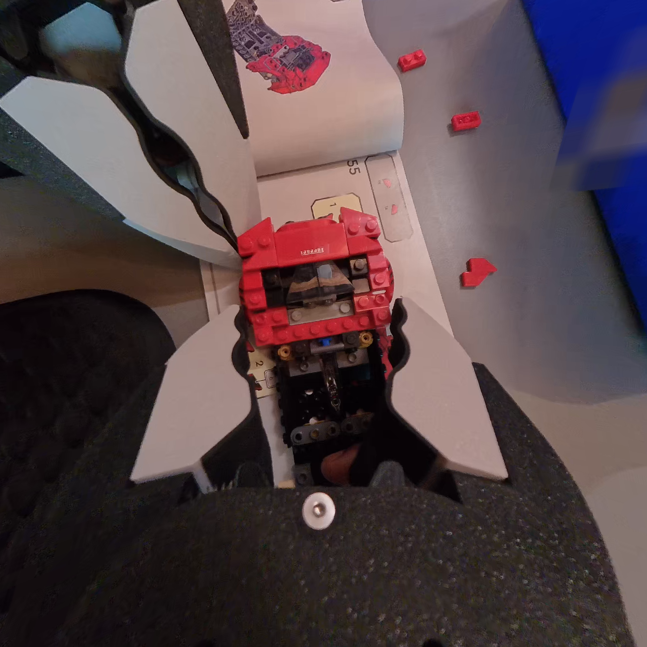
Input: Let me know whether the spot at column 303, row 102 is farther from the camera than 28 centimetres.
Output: No.
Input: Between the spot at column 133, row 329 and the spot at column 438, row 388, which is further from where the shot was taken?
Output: The spot at column 133, row 329.
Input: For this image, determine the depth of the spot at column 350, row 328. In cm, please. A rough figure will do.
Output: 13 centimetres.
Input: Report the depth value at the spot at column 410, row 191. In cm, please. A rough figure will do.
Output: 16 centimetres.
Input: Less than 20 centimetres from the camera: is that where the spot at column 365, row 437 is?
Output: Yes.
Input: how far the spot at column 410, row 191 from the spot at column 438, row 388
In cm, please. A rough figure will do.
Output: 13 centimetres.
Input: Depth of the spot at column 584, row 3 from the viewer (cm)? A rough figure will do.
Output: 14 centimetres.
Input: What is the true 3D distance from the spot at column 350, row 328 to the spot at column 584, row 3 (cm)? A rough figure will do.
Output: 22 centimetres.
